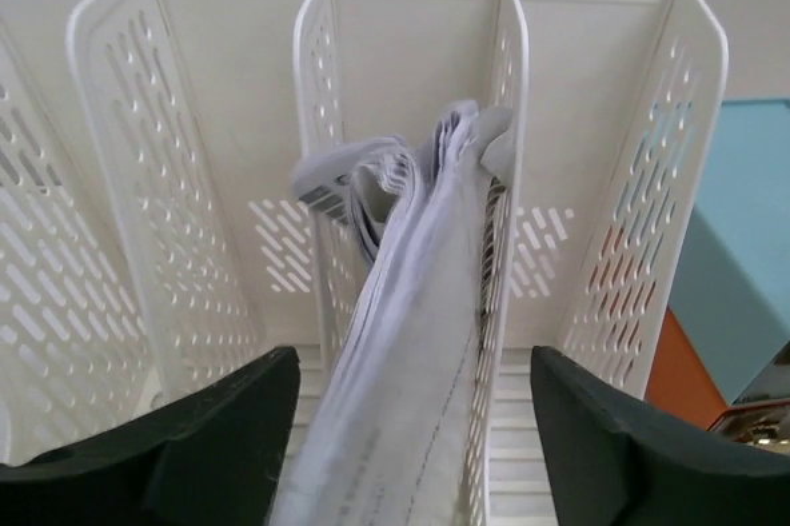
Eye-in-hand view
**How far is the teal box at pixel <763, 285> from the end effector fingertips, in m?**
0.227

